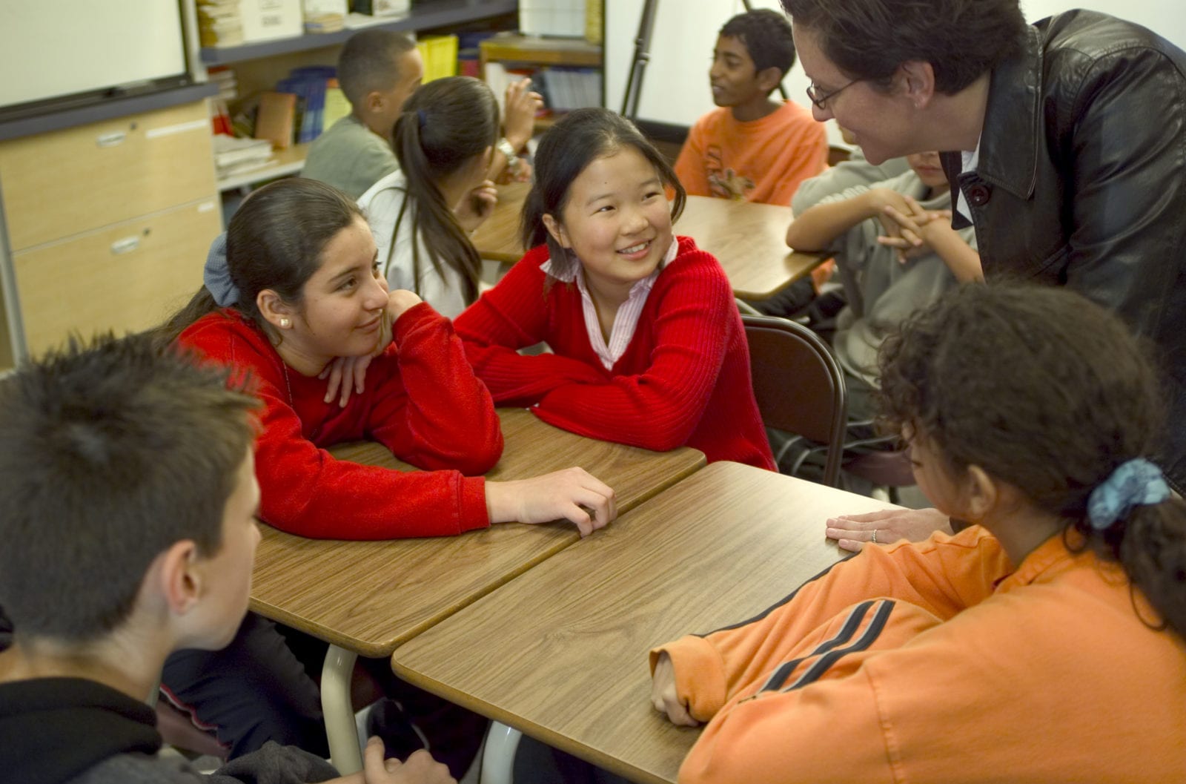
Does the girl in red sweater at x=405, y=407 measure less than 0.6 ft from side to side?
No

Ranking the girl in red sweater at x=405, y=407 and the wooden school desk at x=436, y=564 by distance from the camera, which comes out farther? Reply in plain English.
Between the wooden school desk at x=436, y=564 and the girl in red sweater at x=405, y=407, the one that lies farther from the camera is the girl in red sweater.

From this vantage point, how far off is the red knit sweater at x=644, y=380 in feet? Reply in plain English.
In this image, the depth of the red knit sweater at x=644, y=380 is roughly 7.4 ft.

